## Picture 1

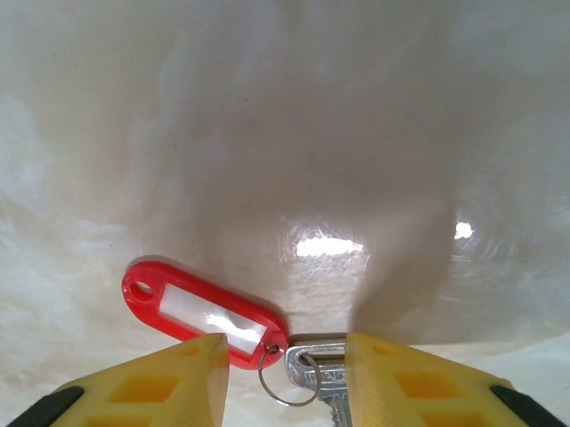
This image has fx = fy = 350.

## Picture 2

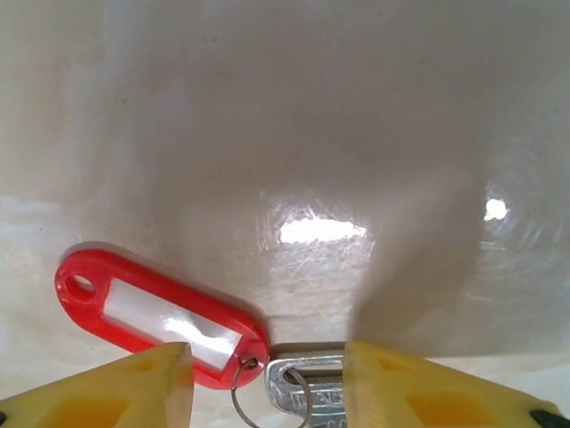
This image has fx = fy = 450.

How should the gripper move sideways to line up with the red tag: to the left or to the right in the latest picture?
left
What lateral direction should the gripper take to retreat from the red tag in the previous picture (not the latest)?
right
